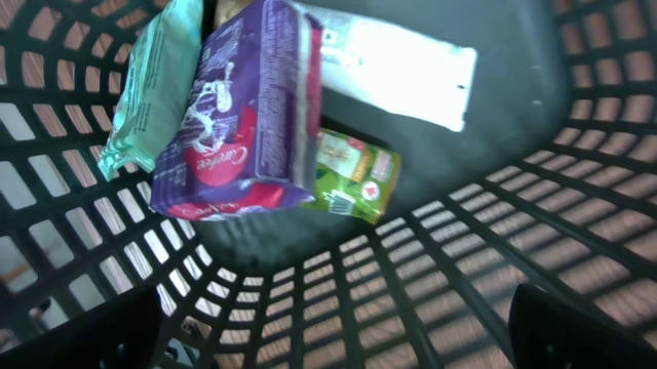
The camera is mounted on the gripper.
Operator: Suppose someone mistakenly exchanged the positions of the mint-green packet at (x=149, y=114) and the green packet at (x=359, y=167). Would the mint-green packet at (x=149, y=114) end up on the right or left of the green packet at (x=359, y=167) from this camera's view?
Robot: right
Operator: Which direction, left or right, must x grow across the image so that the barcode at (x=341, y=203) gets a larger x than the mint-green packet at (x=149, y=114)?
Robot: right
